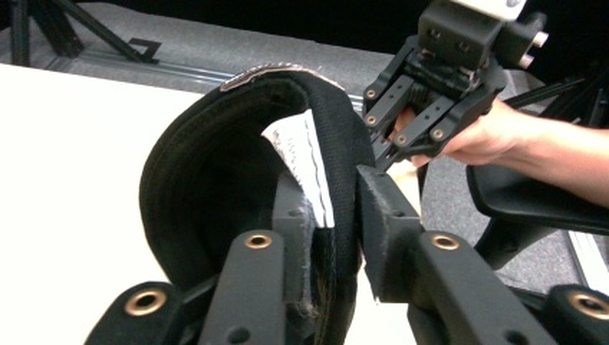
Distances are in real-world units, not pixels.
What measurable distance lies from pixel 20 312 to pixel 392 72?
13.76 inches

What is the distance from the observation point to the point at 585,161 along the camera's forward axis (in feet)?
0.93

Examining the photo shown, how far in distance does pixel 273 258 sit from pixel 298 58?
1.67m

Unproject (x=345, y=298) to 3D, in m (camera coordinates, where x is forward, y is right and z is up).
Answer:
(0.090, 0.012, -0.036)

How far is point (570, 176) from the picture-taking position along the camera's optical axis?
299mm

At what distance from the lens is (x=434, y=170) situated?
1.25m

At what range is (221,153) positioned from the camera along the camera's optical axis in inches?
5.77

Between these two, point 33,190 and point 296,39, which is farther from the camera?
point 296,39

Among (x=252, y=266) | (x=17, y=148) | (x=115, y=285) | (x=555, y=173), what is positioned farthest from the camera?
(x=17, y=148)

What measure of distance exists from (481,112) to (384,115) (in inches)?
2.64

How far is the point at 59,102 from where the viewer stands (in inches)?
14.89

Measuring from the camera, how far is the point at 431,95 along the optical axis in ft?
0.68

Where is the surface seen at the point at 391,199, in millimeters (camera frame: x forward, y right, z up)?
(80, 22, -7)

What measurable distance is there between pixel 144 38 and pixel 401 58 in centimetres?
173.6

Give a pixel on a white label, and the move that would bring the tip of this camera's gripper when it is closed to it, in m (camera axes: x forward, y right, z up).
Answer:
(306, 168), offset (-0.023, -0.009, 0.009)

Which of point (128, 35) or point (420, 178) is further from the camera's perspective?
point (128, 35)

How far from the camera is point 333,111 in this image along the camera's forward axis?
96mm

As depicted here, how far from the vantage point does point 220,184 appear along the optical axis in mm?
161
